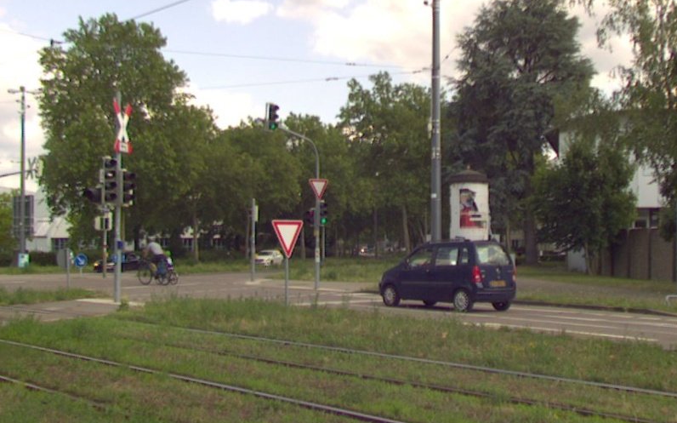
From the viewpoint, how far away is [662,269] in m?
37.6

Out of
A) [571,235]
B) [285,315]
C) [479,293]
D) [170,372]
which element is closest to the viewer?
[170,372]

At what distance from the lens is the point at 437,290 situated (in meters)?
20.2

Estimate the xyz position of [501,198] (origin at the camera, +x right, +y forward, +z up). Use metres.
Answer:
(10.30, 53.53, 0.75)

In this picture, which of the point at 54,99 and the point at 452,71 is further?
the point at 54,99

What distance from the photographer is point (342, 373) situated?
33.7 ft

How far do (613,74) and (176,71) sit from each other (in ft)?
122

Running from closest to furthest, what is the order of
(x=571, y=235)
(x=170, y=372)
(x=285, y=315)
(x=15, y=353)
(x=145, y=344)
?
1. (x=170, y=372)
2. (x=15, y=353)
3. (x=145, y=344)
4. (x=285, y=315)
5. (x=571, y=235)

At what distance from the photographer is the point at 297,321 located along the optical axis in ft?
50.7

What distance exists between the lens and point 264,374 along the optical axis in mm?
9818

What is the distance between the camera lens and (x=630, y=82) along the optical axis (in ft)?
108

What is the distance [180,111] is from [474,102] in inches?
837

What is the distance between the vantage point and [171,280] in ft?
104

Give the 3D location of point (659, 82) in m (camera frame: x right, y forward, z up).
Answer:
(11.78, 31.19, 4.57)

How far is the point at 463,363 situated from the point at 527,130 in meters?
43.2

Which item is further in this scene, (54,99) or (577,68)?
(54,99)

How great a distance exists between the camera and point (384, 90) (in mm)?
55788

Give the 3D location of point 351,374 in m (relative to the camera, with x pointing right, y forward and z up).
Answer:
(0.16, 9.90, -1.86)

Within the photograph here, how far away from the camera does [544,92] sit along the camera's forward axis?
51875 millimetres

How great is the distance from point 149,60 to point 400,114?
20831mm

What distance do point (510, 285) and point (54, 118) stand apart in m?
48.1

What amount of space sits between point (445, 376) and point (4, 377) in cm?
510
